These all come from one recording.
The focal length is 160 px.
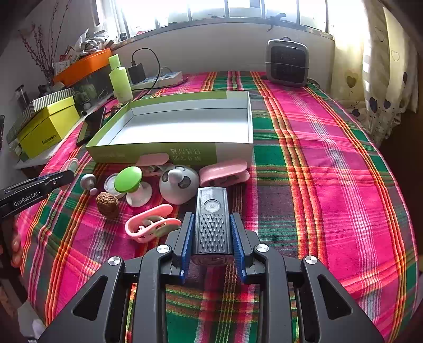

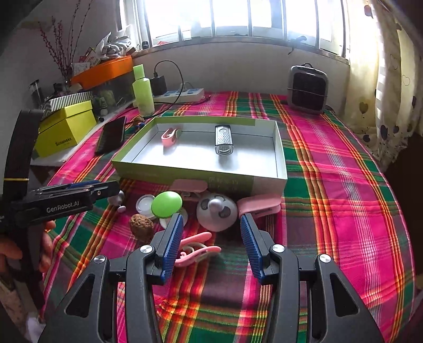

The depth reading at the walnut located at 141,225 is 147mm.
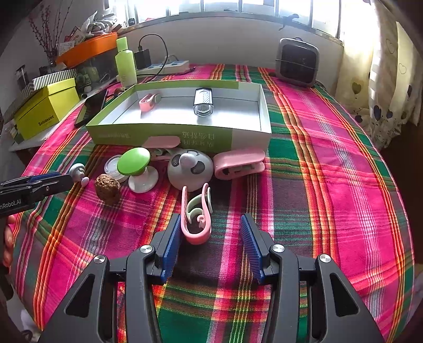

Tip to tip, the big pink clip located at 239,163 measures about 46mm.
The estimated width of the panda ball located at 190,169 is 43mm.
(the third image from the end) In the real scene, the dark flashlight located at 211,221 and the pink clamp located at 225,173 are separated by 56mm, point to point.
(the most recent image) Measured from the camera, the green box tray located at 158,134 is 164mm away.
